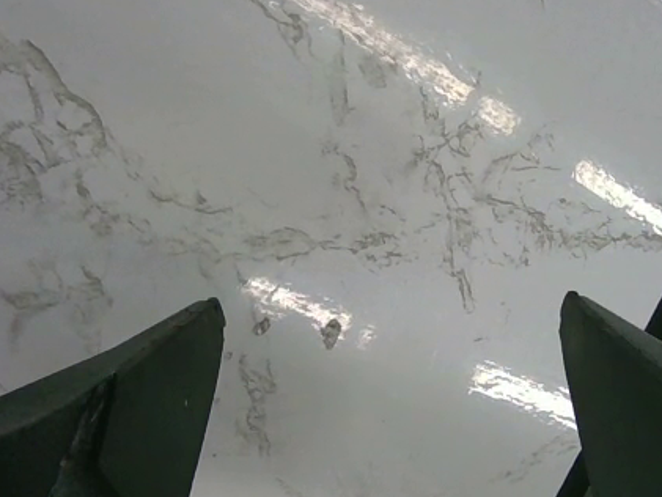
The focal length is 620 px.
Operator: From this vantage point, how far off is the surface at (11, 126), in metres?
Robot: 0.178 metres
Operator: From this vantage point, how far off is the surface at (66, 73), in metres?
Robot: 0.179 metres
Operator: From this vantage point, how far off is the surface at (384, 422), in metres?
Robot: 0.237 metres
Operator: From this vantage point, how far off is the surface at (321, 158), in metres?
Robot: 0.205 metres
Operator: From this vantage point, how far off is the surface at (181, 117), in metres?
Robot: 0.190 metres
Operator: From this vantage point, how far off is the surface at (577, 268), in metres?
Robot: 0.247 metres
